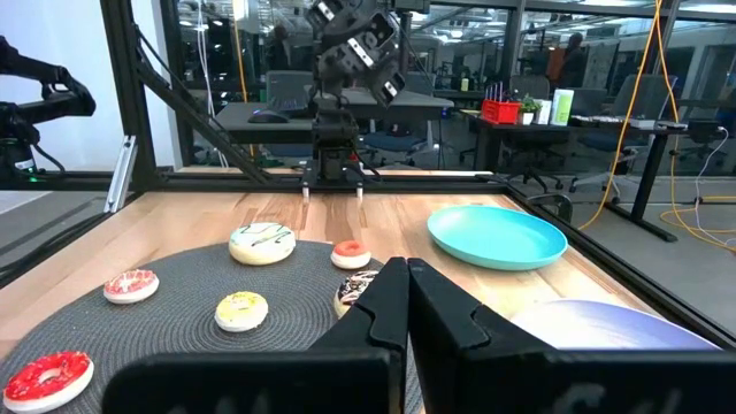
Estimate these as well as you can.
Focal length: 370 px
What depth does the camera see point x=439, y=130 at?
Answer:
325.2 centimetres
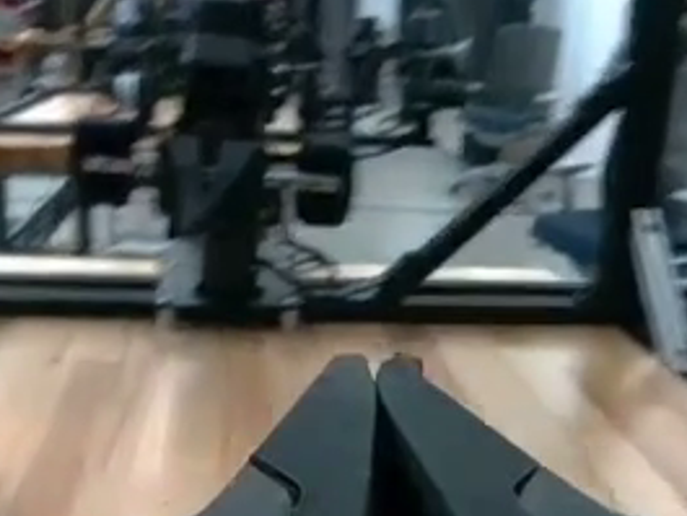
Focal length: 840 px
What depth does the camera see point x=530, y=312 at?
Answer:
79.5 centimetres
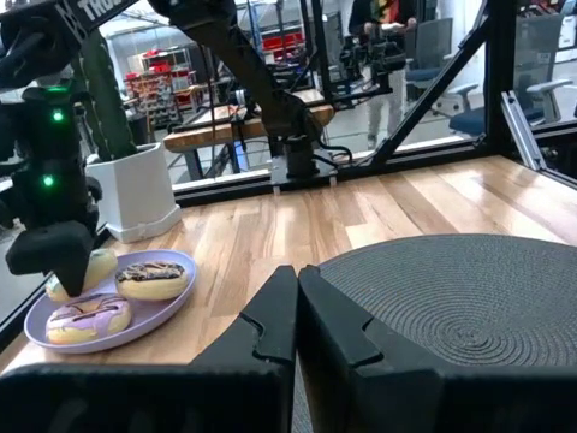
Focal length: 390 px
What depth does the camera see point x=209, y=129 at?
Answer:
161.5 centimetres
